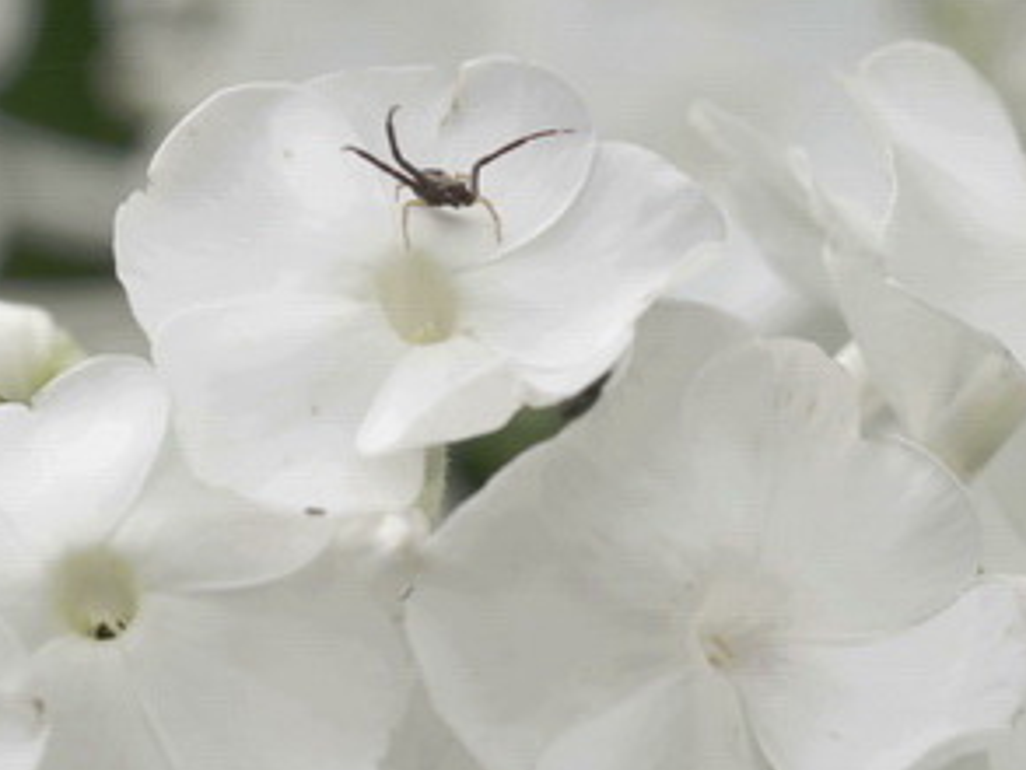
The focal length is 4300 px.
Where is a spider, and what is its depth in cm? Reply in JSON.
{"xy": [442, 180], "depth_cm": 20.4}
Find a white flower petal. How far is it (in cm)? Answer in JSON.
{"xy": [470, 138], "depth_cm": 20.6}
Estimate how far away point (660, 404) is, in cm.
19.8
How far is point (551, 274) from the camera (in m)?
0.202
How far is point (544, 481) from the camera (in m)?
0.195
